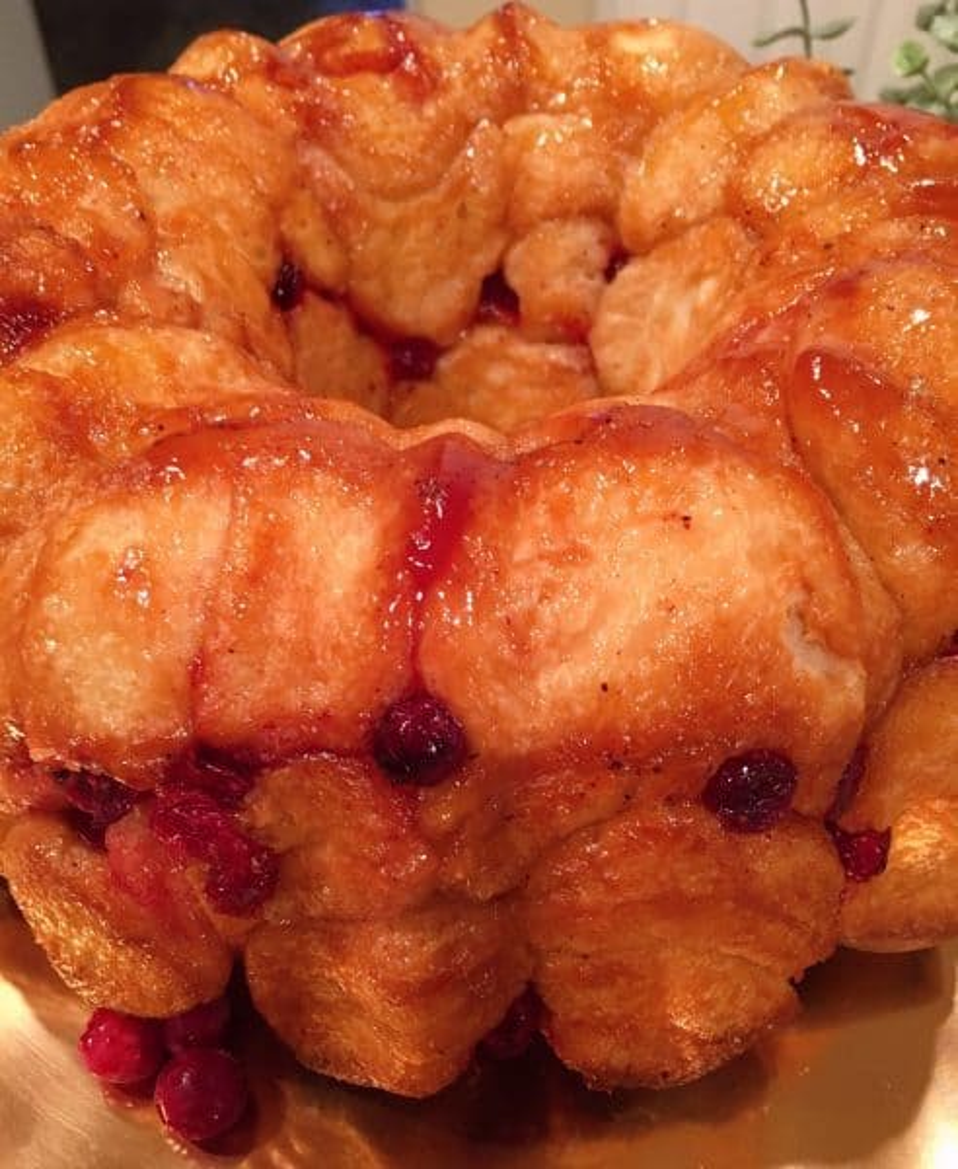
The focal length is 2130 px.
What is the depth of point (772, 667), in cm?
31.6
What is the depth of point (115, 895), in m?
0.336
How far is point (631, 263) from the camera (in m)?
0.429
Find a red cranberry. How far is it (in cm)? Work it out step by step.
Pixel: (752, 790)
Endpoints: (711, 811), (793, 768)
Span in pixels = √((793 - 711)² + (811 - 768)²) = 93 px
Physical span ≈ 1.4 cm
Distance from the camera = focal length × physical span / span in pixels = 2130 × 1.4 / 93 = 32.1 cm
